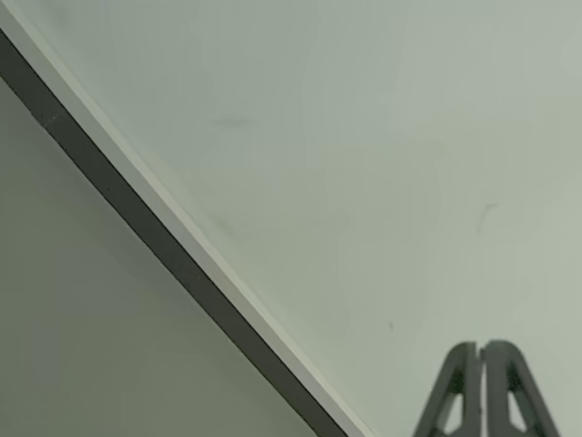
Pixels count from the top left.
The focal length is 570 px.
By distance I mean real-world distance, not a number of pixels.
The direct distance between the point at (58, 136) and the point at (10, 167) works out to 68 mm.
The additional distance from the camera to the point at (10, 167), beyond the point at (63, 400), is 91 mm.
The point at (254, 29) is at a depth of 584 mm.
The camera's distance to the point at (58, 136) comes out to 710 mm.
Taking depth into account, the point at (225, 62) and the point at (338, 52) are 113 mm apart.
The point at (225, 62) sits 608 mm from the camera.
